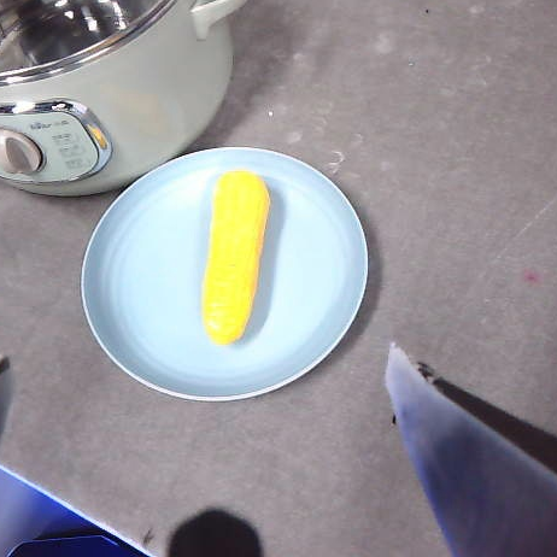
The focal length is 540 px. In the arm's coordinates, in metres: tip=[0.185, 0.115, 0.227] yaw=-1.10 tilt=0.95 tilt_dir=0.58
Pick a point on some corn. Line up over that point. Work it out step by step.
Corn: pixel (235, 256)
Going straight down, the gripper lands at: (259, 512)
Gap right in the image ≈ -0.006 m
Gap up in the image ≈ 0.149 m
Image right, in the arm's axes = (cos(yaw), sin(yaw)) = (cos(-1.10), sin(-1.10)) = (0.454, -0.891)
Image up, in the arm's axes = (-sin(yaw), cos(yaw)) = (0.891, 0.454)
Move = gap right · image right + gap up · image up = -0.006 · (0.454, -0.891) + 0.149 · (0.891, 0.454) = (0.130, 0.073) m
Target = tip + move = (0.185, 0.115) + (0.130, 0.073) = (0.315, 0.188) m
Length of the move = √(0.130² + 0.073²) = 0.149 m
Lined up to begin with (within 0.02 m)? 0.149 ≥ 0.02, so no
